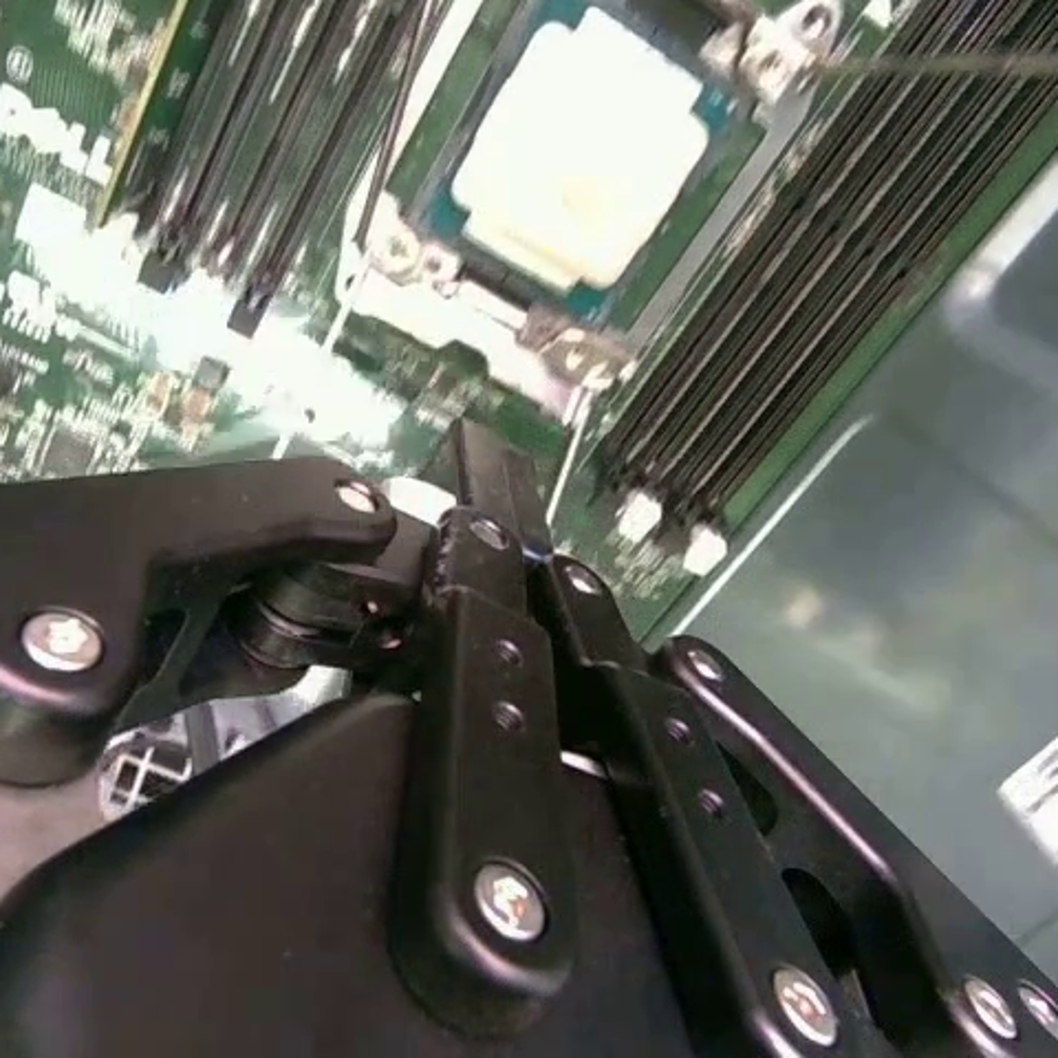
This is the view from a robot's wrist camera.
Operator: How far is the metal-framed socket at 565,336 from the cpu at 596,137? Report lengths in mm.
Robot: 43
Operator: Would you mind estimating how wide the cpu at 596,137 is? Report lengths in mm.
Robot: 44
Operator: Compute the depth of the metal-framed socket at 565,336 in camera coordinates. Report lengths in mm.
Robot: 204
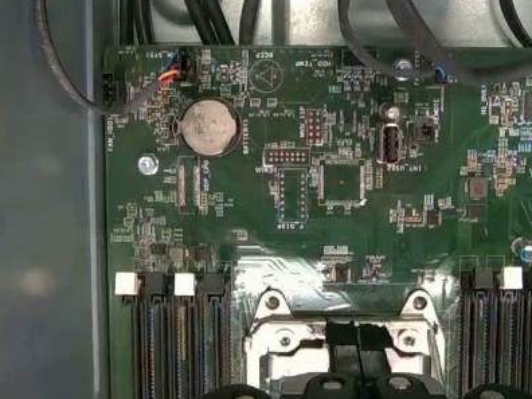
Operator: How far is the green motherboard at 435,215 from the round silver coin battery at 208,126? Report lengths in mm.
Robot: 91
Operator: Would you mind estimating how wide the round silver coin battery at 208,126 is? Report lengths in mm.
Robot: 22
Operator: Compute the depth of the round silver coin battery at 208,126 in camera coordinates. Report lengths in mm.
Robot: 195
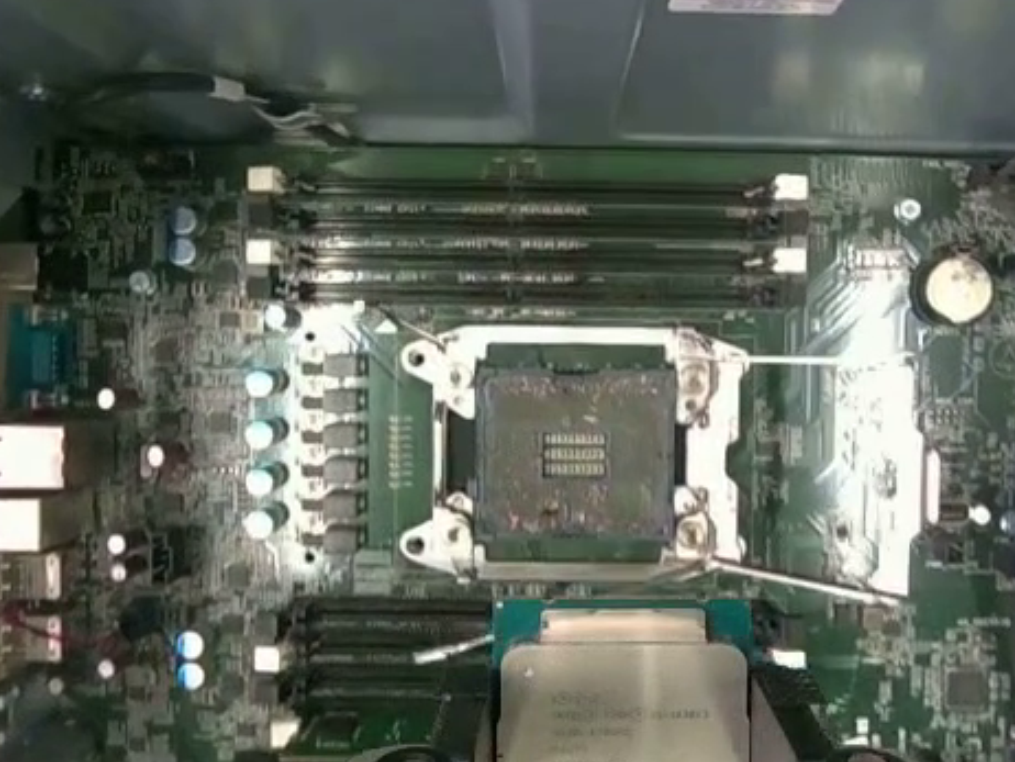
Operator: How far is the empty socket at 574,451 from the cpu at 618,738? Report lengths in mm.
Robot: 117
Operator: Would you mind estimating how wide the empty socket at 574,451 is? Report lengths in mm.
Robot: 58
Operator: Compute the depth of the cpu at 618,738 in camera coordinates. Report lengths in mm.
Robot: 150
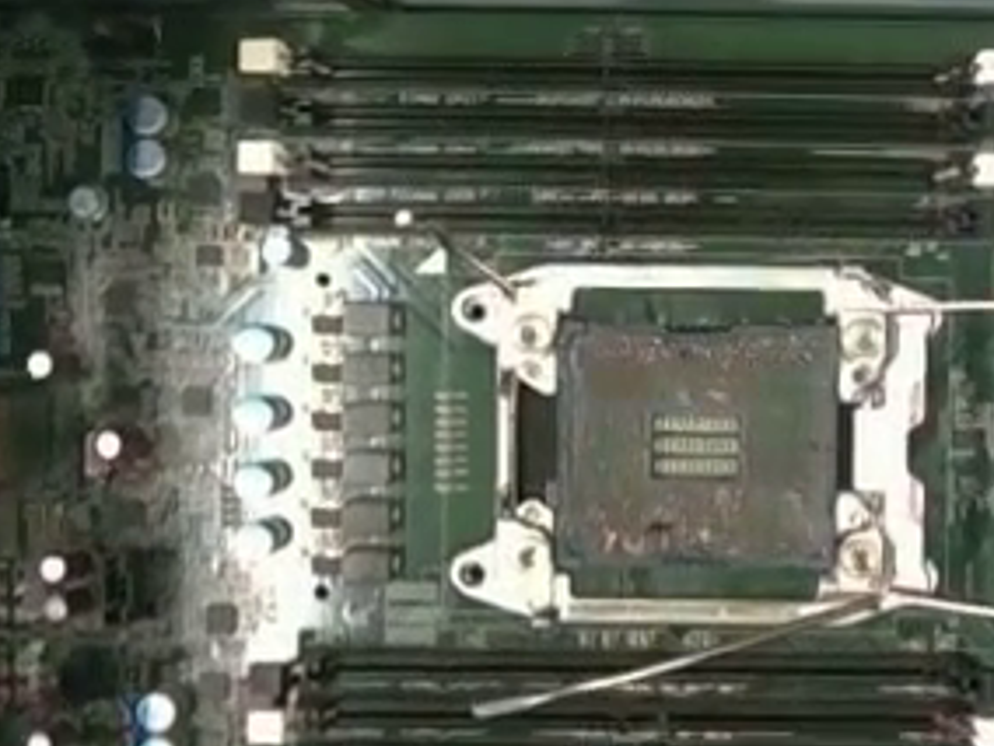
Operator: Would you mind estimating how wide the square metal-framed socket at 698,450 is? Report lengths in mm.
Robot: 86
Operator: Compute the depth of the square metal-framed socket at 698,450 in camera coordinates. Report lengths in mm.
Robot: 294
